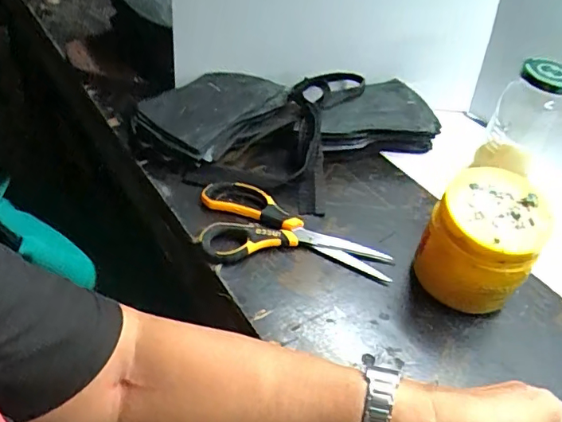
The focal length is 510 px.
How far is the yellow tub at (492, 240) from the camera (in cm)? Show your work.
Endpoints: (520, 175), (447, 306)
True size ≈ 13.0 cm
Size in pixels = sqrt((520 - 447)^2 + (306 - 175)^2) = 150 px
Depth = focal length * true size / size in pixels = 510 * 13.0 / 150 = 44.2 cm
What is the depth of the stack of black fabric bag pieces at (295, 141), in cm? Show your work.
Endpoints: (129, 131), (440, 131)
True size ≈ 35.9 cm
Size in pixels = 440 - 129 = 311 px
Depth = focal length * true size / size in pixels = 510 * 35.9 / 311 = 58.9 cm
